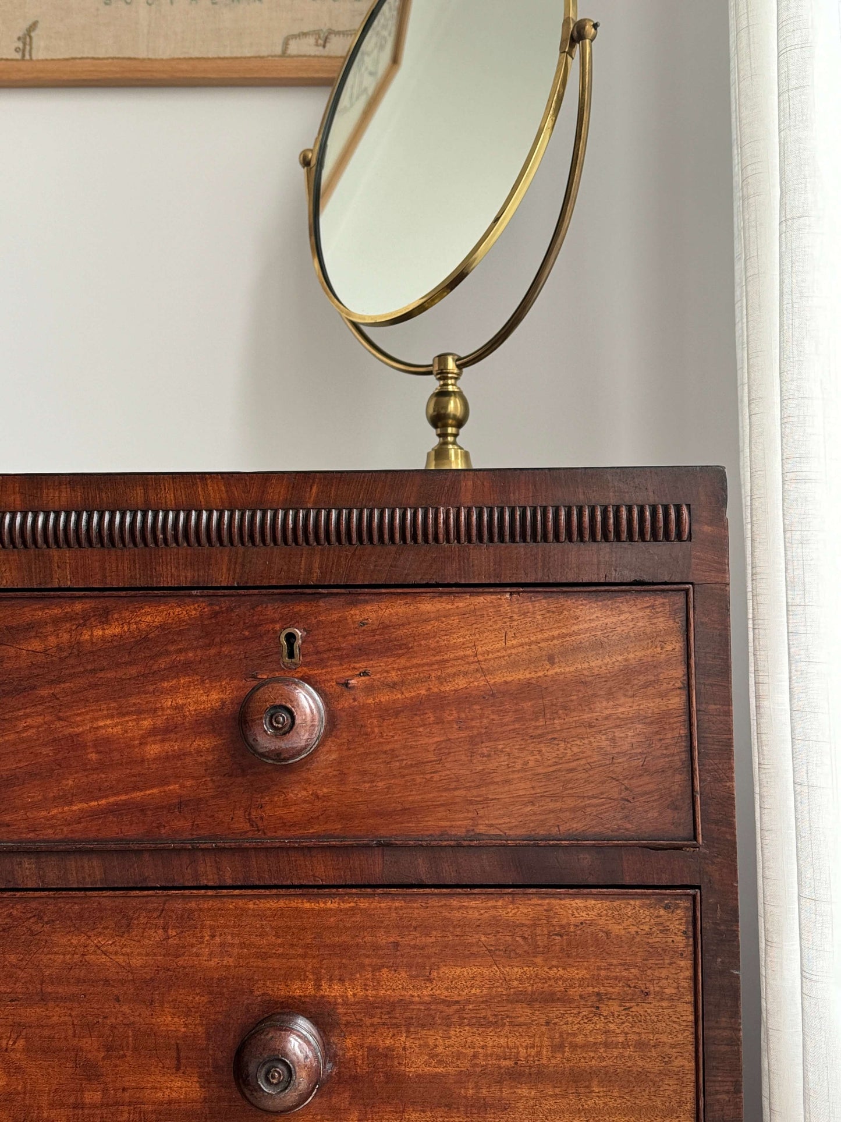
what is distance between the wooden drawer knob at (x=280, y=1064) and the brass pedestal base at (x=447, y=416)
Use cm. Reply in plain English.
Somewhere around 39.3 cm.

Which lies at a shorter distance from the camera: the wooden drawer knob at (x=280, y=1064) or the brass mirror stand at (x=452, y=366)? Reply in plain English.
Should be the wooden drawer knob.

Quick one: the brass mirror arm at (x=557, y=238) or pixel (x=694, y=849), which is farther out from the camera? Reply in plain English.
The brass mirror arm at (x=557, y=238) is further.

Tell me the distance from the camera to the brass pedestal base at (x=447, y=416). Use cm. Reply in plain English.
I'd estimate 78.6 cm.

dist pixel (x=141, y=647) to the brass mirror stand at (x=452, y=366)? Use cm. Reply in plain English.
The distance is about 29.9 cm.

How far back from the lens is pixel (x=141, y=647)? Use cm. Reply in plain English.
The depth is 60.0 cm.

